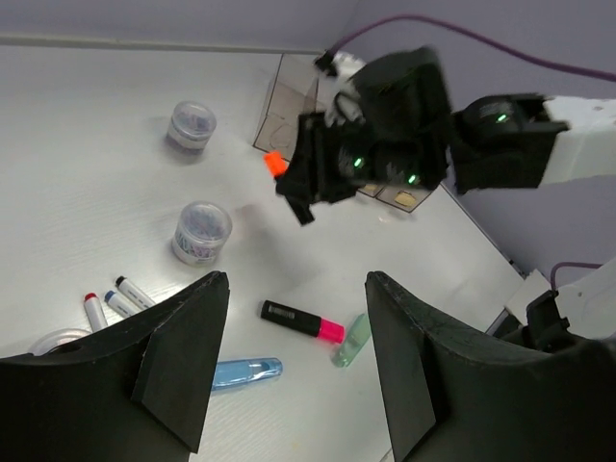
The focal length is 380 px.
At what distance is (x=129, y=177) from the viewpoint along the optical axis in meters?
0.472

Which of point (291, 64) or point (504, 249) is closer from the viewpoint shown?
point (291, 64)

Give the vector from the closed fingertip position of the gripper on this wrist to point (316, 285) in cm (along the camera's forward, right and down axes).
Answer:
(36.4, 1.4, 5.0)

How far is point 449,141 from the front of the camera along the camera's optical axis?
31.0 cm

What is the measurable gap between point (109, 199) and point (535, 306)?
22.48 inches

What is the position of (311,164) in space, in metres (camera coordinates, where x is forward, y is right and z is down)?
(0.399, 0.001, -0.077)

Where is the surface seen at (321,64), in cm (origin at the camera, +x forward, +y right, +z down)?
(37.9, 1.2, -17.4)

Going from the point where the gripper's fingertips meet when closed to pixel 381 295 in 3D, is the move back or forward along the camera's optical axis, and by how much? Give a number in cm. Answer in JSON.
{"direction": "back", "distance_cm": 3.2}

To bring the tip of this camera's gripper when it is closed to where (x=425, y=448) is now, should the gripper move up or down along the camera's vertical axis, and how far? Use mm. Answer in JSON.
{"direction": "down", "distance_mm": 28}

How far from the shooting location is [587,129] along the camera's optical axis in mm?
287

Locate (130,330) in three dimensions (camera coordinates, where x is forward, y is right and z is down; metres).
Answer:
(0.086, -0.042, 0.022)

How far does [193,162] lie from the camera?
21.13 inches

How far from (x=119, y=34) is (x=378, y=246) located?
0.564m

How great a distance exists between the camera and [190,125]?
0.518 metres

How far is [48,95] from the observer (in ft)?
1.597

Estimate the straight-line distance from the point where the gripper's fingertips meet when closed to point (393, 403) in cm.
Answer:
6.3

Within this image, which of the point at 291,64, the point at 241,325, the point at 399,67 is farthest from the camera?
the point at 291,64

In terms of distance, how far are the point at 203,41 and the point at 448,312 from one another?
68.2 cm

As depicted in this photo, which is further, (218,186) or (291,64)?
(291,64)

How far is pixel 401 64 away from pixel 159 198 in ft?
1.083

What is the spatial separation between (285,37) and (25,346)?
31.40 inches

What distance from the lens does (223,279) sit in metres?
0.143

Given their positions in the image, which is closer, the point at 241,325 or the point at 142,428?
the point at 142,428

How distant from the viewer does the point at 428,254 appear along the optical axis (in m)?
0.669

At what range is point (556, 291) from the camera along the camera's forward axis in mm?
488

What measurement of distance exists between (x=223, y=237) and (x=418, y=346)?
0.370 m

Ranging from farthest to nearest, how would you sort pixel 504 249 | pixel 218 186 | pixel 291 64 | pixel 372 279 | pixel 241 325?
pixel 504 249, pixel 291 64, pixel 218 186, pixel 241 325, pixel 372 279
